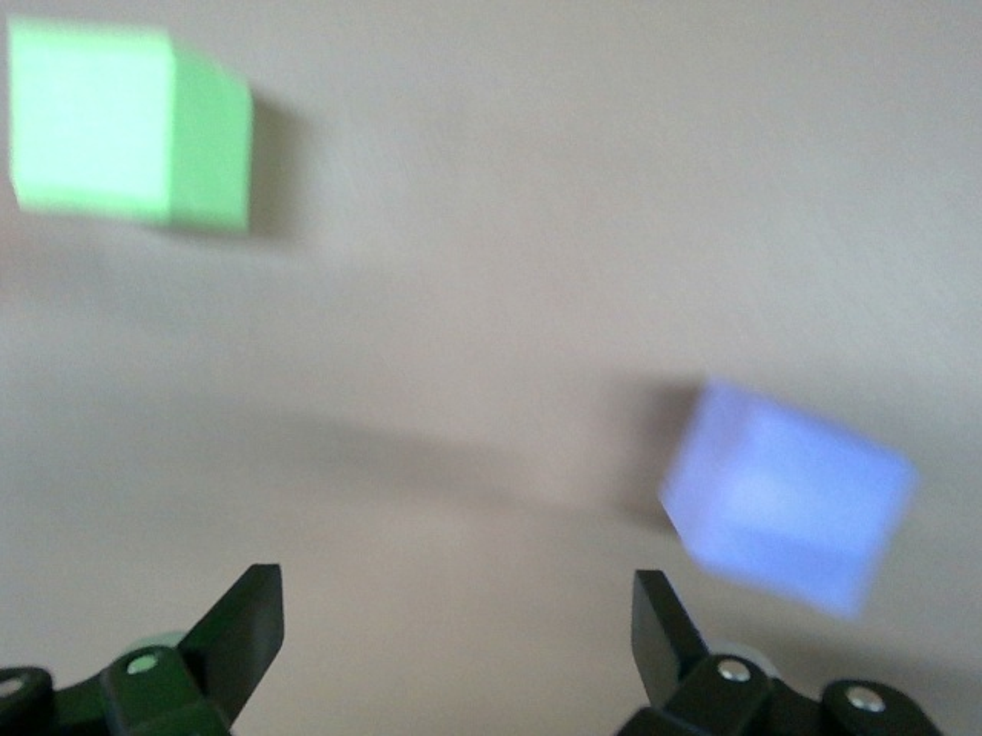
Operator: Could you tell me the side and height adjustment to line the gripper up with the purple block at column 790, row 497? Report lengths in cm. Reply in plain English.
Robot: Needs 11.4 centimetres right and 1.5 centimetres up to point at the purple block at column 790, row 497.
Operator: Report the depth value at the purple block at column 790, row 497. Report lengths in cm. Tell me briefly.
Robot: Estimated at 20.9 centimetres.
